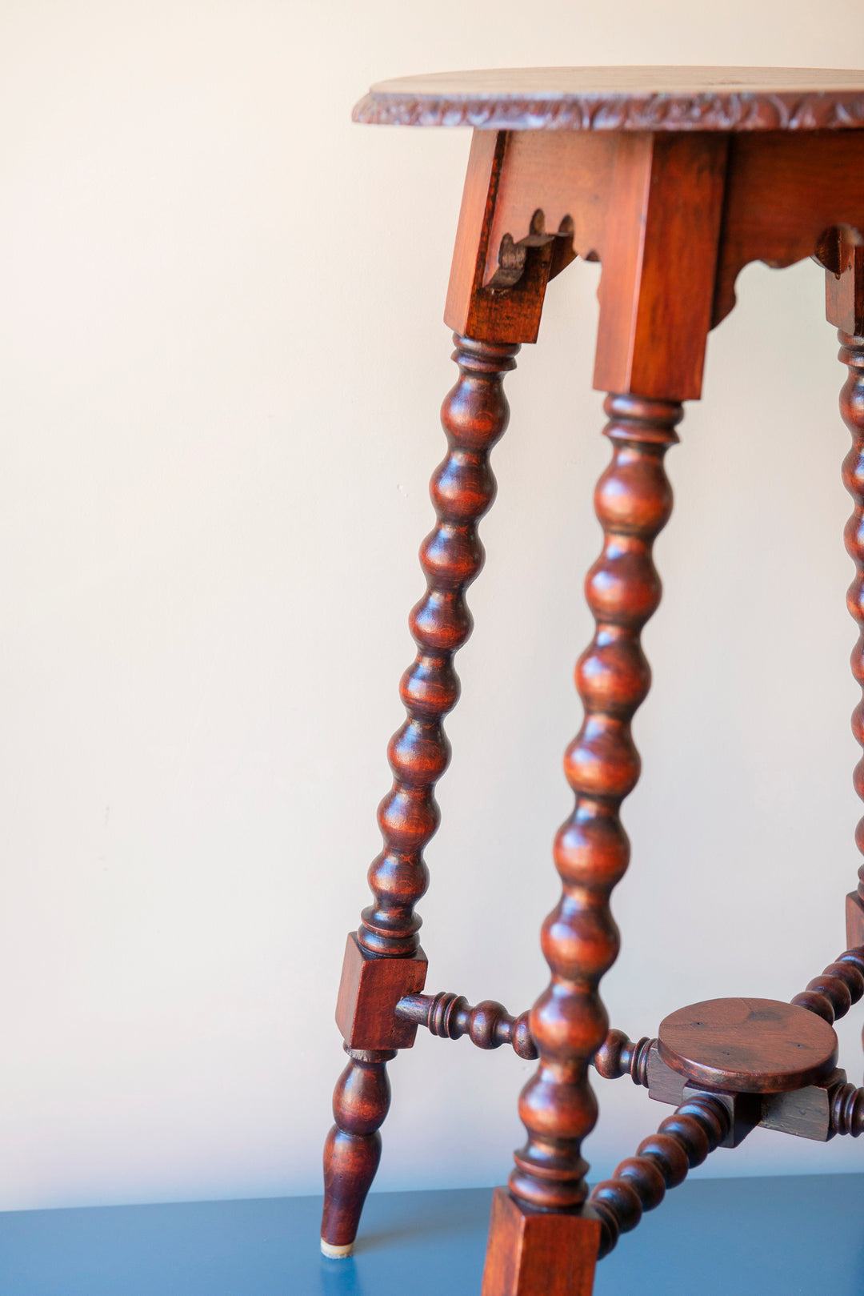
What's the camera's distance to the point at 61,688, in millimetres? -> Depth: 1239 mm.
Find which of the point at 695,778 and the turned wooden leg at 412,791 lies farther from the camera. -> The point at 695,778, by depth.
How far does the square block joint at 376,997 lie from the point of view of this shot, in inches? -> It's about 46 in away.
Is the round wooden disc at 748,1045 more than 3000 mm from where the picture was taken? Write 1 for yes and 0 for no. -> 0
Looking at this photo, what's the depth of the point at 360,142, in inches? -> 47 in, roughly.
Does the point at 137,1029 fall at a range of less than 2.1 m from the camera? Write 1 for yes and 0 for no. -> 1
